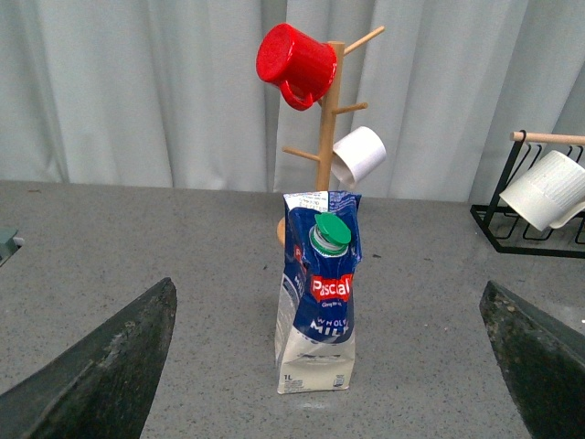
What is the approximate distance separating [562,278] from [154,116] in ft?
2.348

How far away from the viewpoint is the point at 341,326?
286mm

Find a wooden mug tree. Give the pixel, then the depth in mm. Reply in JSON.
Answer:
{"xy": [331, 110], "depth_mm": 476}

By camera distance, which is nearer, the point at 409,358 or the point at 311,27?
the point at 409,358

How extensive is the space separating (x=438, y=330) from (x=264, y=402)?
23.2 centimetres

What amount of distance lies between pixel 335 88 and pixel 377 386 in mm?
354

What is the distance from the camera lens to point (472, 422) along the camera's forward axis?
0.357m

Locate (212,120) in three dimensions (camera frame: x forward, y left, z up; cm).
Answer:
(64.7, 14.2, 18.7)

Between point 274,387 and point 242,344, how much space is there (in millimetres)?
65

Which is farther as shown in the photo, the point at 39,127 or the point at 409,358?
the point at 39,127

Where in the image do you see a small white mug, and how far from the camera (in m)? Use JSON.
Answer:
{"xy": [358, 155], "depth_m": 0.515}

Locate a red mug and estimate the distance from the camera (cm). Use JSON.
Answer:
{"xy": [294, 62], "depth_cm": 39.6}

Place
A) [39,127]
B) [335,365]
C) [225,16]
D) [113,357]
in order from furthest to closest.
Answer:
[39,127] → [225,16] → [335,365] → [113,357]

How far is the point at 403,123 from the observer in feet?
2.133

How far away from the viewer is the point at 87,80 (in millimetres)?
605

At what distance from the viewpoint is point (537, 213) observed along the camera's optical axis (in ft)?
1.746

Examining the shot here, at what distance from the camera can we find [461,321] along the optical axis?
18.37 inches

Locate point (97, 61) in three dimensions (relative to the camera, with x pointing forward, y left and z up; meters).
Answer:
(0.587, 0.316, 0.266)

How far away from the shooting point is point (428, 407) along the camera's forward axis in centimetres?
36.7

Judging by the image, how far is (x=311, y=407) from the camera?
359 millimetres

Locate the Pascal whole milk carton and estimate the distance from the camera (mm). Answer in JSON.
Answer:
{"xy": [319, 303], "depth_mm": 277}
